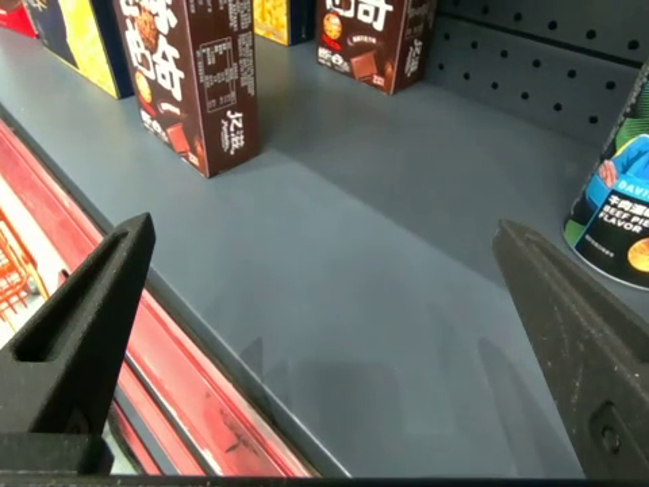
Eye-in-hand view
Operator: Please estimate how far the surface at (x=165, y=123) lies from the surface at (x=288, y=232). Measure in m. Digits only.
Robot: 0.130
Operator: Please estimate how far the surface at (x=95, y=198) lies from the surface at (x=58, y=398). Measure in m. Digits only.
Robot: 0.231
Operator: Please estimate how far the surface at (x=317, y=129) lies from the surface at (x=302, y=321). Measure in m. Digits only.
Robot: 0.193
Operator: What's the camera depth reading for the surface at (x=302, y=321)? Measure in m. Digits only.
Robot: 0.213
Operator: Estimate how far from the lens the surface at (x=81, y=392) is. Measure in m. Digits only.
Robot: 0.077
Operator: What's the z-distance of the surface at (x=288, y=232) from the camera? Measure in m. Digits only.
Robot: 0.256
